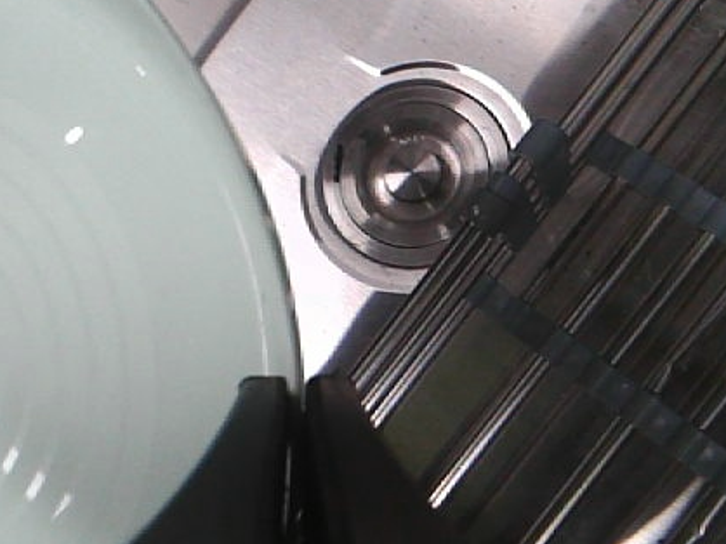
- What distance separates pixel (436, 543) from the camera? Use a full sentence.
- The range from the camera to pixel (436, 543) is 8.0 cm.
- Would pixel (601, 355) be farther from the viewpoint than pixel (565, 6)? (yes/no)
- no
- Is pixel (136, 284) more remote from the camera than pixel (322, 275)? (yes/no)
- no
- Checking: how far is pixel (136, 284) from pixel (322, 275)? Use a full sentence.
- Between pixel (136, 284) and pixel (322, 275), the distance is 35.8 cm.
